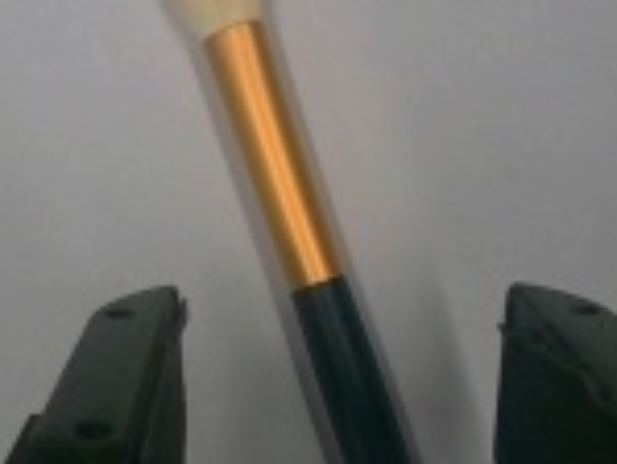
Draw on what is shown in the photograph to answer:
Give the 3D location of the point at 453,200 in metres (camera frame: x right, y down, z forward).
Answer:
(0.020, -0.004, 0.126)

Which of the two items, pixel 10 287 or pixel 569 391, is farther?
pixel 10 287

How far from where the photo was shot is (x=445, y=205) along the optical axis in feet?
0.413

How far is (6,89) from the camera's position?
0.413 feet

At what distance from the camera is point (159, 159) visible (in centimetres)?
12.6

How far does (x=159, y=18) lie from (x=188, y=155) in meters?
0.019

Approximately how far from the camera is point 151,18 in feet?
0.415

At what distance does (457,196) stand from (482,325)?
0.018m

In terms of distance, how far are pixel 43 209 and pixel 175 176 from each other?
19 millimetres

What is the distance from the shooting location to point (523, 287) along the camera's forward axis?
99 millimetres

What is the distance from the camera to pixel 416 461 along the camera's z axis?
12.5 centimetres

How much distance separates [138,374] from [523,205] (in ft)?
0.220

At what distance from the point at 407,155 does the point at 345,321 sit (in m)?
0.025

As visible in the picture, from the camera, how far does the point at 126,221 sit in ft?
0.412

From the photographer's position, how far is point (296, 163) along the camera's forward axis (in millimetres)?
120

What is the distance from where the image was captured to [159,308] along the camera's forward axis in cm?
9.2

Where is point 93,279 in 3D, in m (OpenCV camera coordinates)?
(-0.030, 0.007, 0.125)

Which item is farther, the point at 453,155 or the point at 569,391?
the point at 453,155

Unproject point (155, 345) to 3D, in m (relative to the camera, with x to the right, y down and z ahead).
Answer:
(-0.015, 0.011, 0.084)
